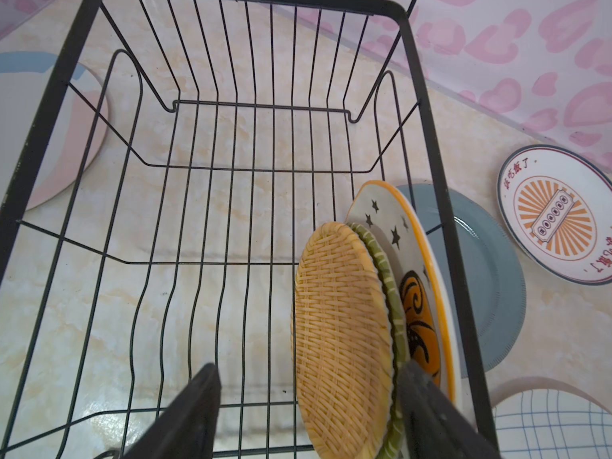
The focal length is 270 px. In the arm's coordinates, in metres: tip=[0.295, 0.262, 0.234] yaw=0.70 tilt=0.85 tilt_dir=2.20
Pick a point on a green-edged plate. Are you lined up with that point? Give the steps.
Green-edged plate: at (393, 303)
Going straight down, the gripper lands at: (288, 352)
Gap right in the image: about 0.056 m
Gap up in the image: about 0.031 m
Image right, in the arm's axes = (cos(yaw), sin(yaw)) = (cos(0.70), sin(0.70)) = (0.765, 0.644)
Image up, in the arm's axes = (-sin(yaw), cos(yaw)) = (-0.644, 0.765)
Move = gap right * image right + gap up * image up = 0.056 * (0.765, 0.644) + 0.031 * (-0.644, 0.765) = (0.023, 0.060) m
Goal = tip + move = (0.295, 0.262) + (0.023, 0.060) = (0.318, 0.322) m
Distance to move = sqrt(0.023^2 + 0.060^2) = 0.064 m
Lined up (within 0.02 m)? 0.064 >= 0.02, so no
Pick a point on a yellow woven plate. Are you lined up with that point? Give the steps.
Yellow woven plate: at (342, 349)
Going straight down, the gripper lands at: (288, 352)
Gap right in the image: about 0.039 m
Gap up in the image: about 0.005 m
Image right, in the arm's axes = (cos(yaw), sin(yaw)) = (cos(0.70), sin(0.70)) = (0.765, 0.644)
Image up, in the arm's axes = (-sin(yaw), cos(yaw)) = (-0.644, 0.765)
Move = gap right * image right + gap up * image up = 0.039 * (0.765, 0.644) + 0.005 * (-0.644, 0.765) = (0.027, 0.029) m
Goal = tip + move = (0.295, 0.262) + (0.027, 0.029) = (0.322, 0.291) m
Distance to move = sqrt(0.027^2 + 0.029^2) = 0.040 m
Lined up (within 0.02 m)? 0.040 >= 0.02, so no
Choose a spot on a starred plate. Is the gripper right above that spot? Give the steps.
Starred plate: at (395, 229)
Going straight down, the gripper lands at: (288, 352)
Gap right in the image: about 0.066 m
Gap up in the image: about 0.077 m
Image right, in the arm's axes = (cos(yaw), sin(yaw)) = (cos(0.70), sin(0.70)) = (0.765, 0.644)
Image up, in the arm's axes = (-sin(yaw), cos(yaw)) = (-0.644, 0.765)
Move = gap right * image right + gap up * image up = 0.066 * (0.765, 0.644) + 0.077 * (-0.644, 0.765) = (0.001, 0.101) m
Goal = tip + move = (0.295, 0.262) + (0.001, 0.101) = (0.296, 0.363) m
Distance to move = sqrt(0.001^2 + 0.101^2) = 0.101 m
Lined up (within 0.02 m)? 0.101 >= 0.02, so no
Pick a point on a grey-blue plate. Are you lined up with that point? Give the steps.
Grey-blue plate: at (487, 282)
Going straight down, the gripper lands at: (288, 352)
Gap right in the image: about 0.251 m
Gap up in the image: about 0.076 m
Image right, in the arm's axes = (cos(yaw), sin(yaw)) = (cos(0.70), sin(0.70)) = (0.765, 0.644)
Image up, in the arm's axes = (-sin(yaw), cos(yaw)) = (-0.644, 0.765)
Move = gap right * image right + gap up * image up = 0.251 * (0.765, 0.644) + 0.076 * (-0.644, 0.765) = (0.143, 0.220) m
Goal = tip + move = (0.295, 0.262) + (0.143, 0.220) = (0.438, 0.482) m
Distance to move = sqrt(0.143^2 + 0.220^2) = 0.262 m
Lined up (within 0.02 m)? 0.262 >= 0.02, so no
